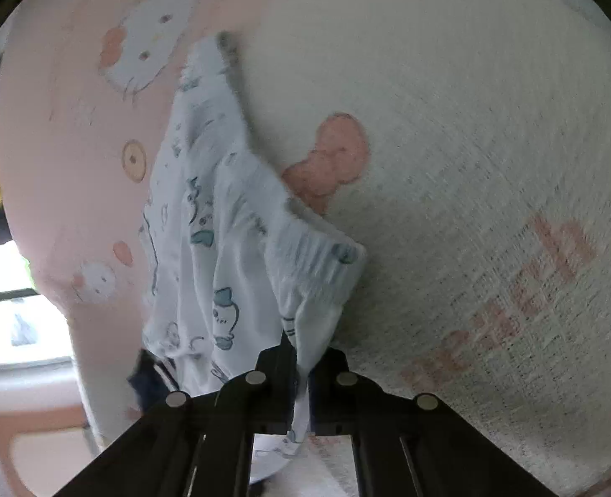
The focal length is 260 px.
How far away does the blanket at (454, 137) sit from the point where this was shot?
3 inches

Based on this photo, what's the distance between the surface at (509, 239) and the surface at (422, 129)?
2 inches

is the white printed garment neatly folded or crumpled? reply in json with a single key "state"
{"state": "crumpled"}

Camera distance of the surface at (352, 327)?
4 inches

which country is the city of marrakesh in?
marrakesh is in morocco.

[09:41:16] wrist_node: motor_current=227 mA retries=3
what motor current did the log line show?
227 mA

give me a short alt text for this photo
a black gripper pinching a white garment with blue cartoon prints on a pink and cream cover.

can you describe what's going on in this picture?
a dark two-fingered gripper is over a piece of white clothing with blue cartoon prints, with some of the fabric bunched up between its fingers. underneath is a soft-looking pink and off-white cover with cartoon cat faces and pinkish lettering on it. there's a bright patch off at the left edge.

